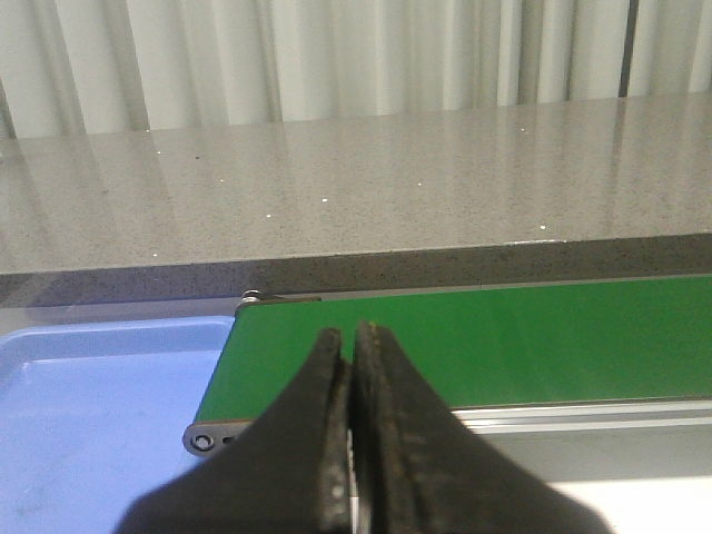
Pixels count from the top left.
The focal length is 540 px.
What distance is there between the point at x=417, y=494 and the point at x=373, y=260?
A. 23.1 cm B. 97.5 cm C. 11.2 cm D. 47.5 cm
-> D
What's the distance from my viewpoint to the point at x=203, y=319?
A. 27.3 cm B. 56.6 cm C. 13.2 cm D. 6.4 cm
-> B
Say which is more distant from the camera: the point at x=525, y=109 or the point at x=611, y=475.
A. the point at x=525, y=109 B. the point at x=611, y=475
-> A
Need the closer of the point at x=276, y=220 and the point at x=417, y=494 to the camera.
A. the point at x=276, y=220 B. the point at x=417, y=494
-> B
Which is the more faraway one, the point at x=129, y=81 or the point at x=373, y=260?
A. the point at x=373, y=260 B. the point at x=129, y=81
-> B
